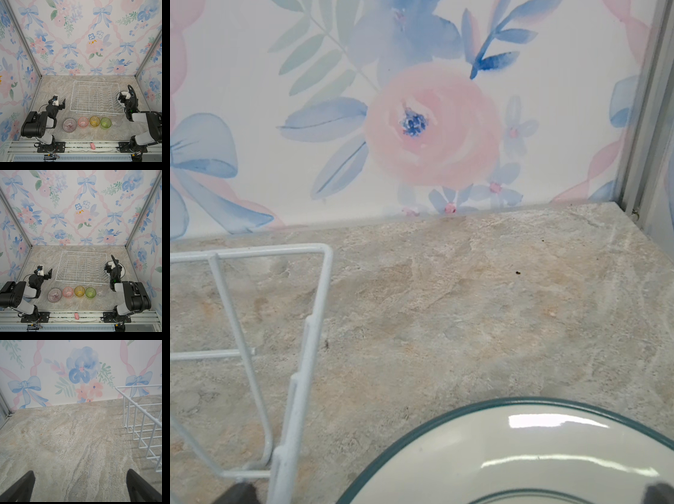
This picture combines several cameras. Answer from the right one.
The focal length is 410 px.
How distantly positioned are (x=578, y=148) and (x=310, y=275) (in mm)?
321

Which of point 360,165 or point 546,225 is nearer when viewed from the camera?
point 546,225

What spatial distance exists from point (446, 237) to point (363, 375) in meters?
0.17

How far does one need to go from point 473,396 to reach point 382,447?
65 millimetres

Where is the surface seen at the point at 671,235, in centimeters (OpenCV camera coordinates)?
(28.0, -1.6, 43.7)

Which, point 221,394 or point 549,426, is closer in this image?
point 549,426

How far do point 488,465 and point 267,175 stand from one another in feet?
1.20

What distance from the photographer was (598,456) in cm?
18.0

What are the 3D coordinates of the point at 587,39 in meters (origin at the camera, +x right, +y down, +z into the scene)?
(0.166, -0.198, 0.404)

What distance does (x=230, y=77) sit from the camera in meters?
0.40

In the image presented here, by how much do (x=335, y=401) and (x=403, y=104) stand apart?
281mm

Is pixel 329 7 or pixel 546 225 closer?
pixel 329 7

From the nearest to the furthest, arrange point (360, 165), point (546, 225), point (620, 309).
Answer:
1. point (620, 309)
2. point (546, 225)
3. point (360, 165)

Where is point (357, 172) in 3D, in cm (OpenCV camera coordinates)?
(-6.9, -7.9, 45.2)

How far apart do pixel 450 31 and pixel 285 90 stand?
0.543 ft

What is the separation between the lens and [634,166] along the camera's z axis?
45.0 centimetres

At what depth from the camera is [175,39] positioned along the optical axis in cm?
37.9

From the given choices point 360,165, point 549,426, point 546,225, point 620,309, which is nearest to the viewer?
point 549,426

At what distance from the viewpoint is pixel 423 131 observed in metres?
0.44

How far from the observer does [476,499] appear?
0.18 meters

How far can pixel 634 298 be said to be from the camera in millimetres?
323

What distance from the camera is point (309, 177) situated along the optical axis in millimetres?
450

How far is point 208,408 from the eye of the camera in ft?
0.89
